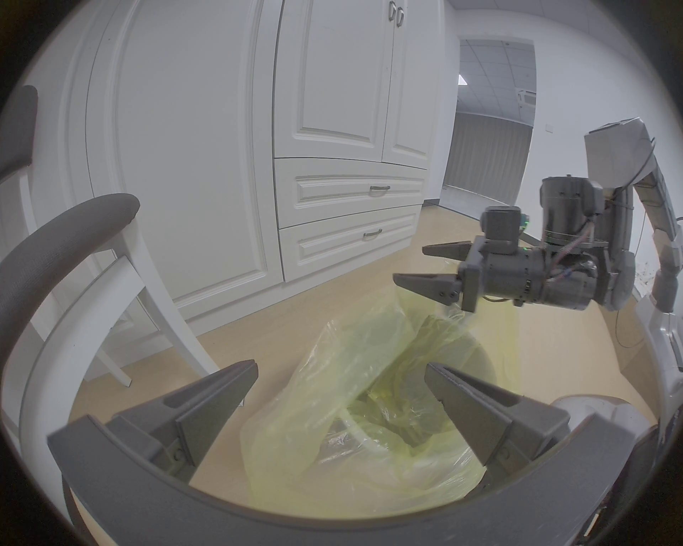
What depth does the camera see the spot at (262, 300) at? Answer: 563 mm
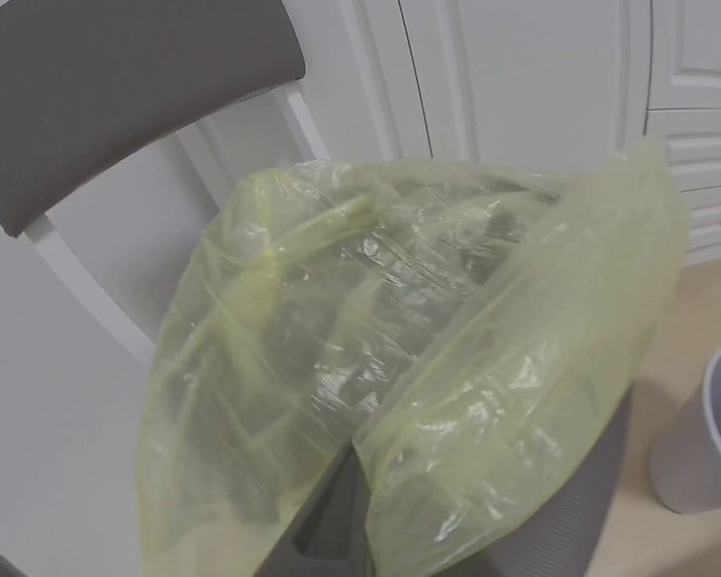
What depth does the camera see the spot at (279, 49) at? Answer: 317 mm
